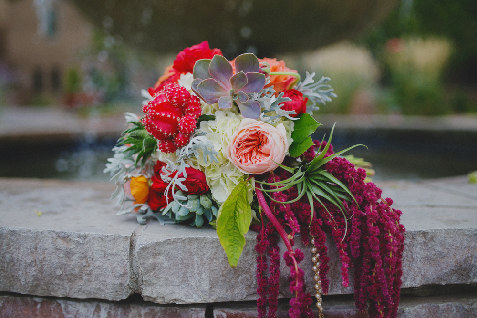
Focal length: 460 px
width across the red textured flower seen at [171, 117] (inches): 2.6
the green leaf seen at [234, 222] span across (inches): 1.4
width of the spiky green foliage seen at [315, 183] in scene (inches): 4.6
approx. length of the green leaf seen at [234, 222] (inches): 3.8
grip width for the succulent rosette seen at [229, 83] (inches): 3.3
